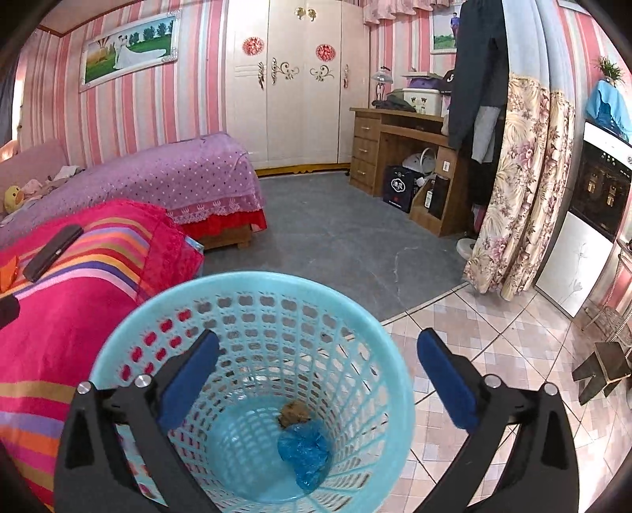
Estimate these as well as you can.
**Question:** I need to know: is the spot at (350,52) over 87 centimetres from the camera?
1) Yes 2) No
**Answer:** 1)

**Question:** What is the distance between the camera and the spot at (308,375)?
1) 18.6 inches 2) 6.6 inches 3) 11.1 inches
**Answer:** 3)

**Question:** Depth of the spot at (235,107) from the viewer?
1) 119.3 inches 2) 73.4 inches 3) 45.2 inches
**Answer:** 2)

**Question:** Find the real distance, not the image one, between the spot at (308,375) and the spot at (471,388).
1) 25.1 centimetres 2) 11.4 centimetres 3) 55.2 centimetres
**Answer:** 1)

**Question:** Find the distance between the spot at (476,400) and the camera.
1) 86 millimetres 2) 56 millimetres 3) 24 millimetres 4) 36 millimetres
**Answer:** 2)

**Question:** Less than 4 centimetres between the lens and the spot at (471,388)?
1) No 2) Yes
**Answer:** 1)

